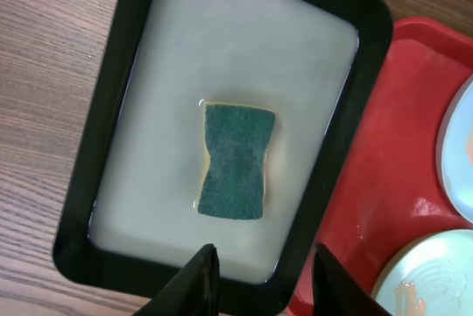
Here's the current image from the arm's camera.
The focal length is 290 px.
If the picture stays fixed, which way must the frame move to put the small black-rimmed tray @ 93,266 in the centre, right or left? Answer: Left
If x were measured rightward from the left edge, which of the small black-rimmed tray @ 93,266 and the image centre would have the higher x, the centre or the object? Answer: The centre
